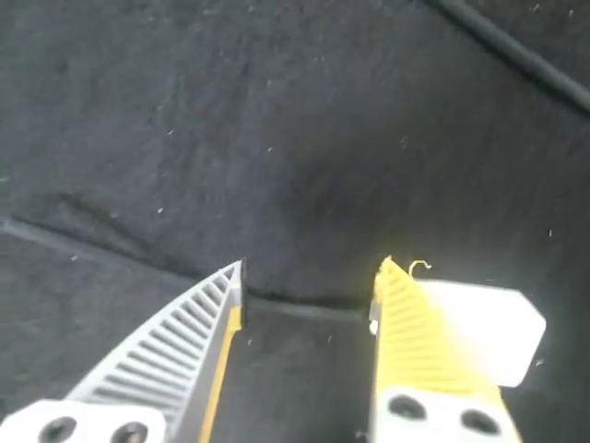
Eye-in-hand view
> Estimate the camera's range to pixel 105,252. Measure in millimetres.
153 millimetres.
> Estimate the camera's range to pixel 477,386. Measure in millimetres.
79 millimetres.
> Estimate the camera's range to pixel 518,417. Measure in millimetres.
182 millimetres.
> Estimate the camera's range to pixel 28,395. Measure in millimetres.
175 millimetres.
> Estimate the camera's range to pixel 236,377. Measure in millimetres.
173 millimetres.
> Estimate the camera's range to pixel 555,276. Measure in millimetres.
158 millimetres.
